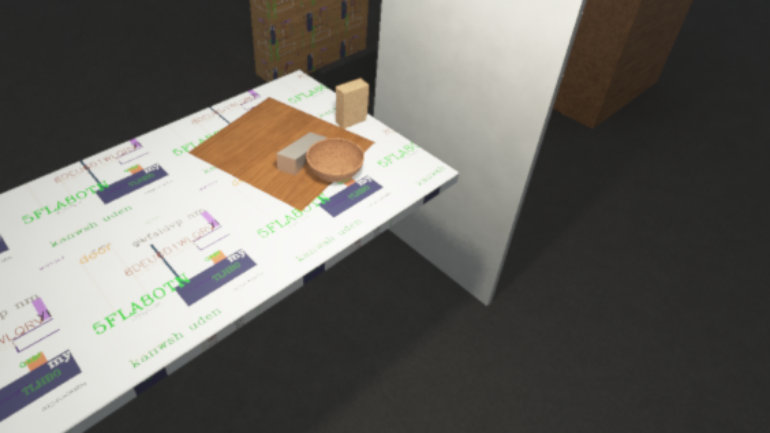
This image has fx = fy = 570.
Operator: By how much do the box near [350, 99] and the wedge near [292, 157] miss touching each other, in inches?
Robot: 1.8 in
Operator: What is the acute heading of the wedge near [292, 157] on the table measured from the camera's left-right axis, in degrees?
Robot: 68°
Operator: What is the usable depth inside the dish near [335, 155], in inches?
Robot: 1.4 in
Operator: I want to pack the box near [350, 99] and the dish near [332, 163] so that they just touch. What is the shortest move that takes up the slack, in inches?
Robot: 3.3 in
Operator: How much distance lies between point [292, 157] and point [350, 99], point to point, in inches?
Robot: 8.0 in
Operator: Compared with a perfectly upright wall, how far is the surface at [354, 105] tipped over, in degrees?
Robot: 0°
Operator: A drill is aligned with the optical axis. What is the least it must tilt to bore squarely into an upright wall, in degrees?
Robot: 45°
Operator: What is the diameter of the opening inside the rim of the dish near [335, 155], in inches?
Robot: 4.4 in
